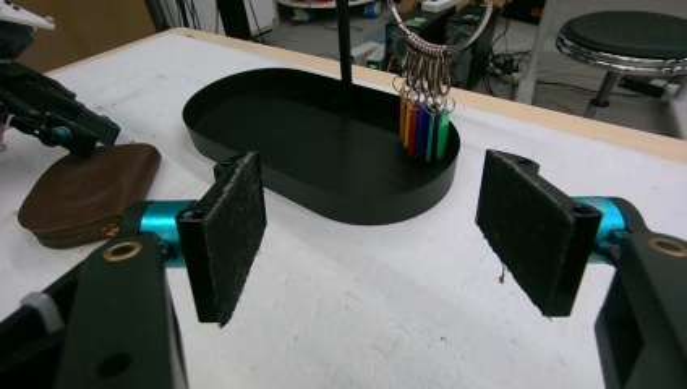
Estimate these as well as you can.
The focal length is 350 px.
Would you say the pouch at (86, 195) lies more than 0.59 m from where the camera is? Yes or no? No.
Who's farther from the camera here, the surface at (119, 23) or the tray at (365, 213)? The surface at (119, 23), I'd say.
